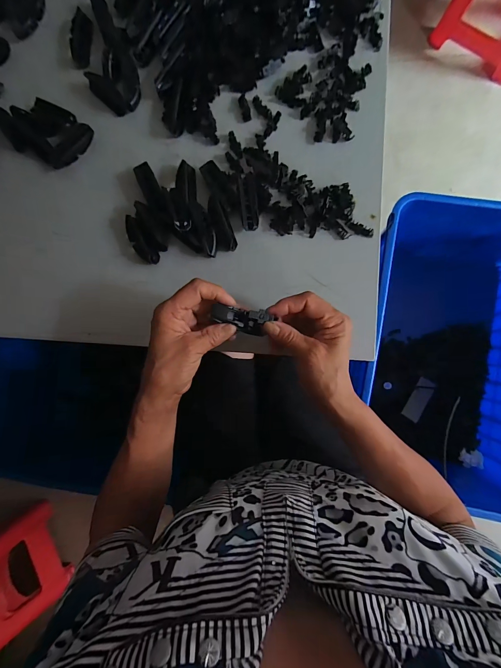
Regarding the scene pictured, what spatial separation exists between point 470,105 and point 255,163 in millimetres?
953

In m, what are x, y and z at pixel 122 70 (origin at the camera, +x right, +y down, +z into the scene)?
(-0.166, -0.342, 0.389)

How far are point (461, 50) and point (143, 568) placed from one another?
1.430m

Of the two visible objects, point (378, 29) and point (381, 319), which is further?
point (381, 319)

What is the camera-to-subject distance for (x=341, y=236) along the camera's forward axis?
1.199ft

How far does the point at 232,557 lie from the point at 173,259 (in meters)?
0.324

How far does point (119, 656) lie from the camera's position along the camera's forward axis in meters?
0.167

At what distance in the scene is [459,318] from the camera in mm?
832

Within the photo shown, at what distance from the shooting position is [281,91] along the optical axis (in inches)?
15.06

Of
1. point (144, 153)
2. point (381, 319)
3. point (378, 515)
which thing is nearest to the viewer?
point (378, 515)

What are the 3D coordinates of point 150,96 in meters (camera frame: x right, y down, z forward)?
(-0.136, -0.323, 0.407)

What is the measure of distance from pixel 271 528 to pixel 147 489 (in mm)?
175

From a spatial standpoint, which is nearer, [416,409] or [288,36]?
[288,36]

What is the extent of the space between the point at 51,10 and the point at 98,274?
1.281 feet

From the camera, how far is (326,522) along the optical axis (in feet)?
0.772

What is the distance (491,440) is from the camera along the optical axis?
0.757 meters

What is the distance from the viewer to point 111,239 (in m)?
0.409

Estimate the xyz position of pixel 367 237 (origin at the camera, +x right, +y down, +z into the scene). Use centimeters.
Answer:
(14.2, -11.7, 36.4)

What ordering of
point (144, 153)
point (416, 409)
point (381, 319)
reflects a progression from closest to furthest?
point (144, 153) → point (381, 319) → point (416, 409)

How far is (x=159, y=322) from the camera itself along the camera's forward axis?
280 mm

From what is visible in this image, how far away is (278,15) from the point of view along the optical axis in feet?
1.211

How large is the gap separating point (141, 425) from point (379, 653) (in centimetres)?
23.6

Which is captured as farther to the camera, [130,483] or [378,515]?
[130,483]
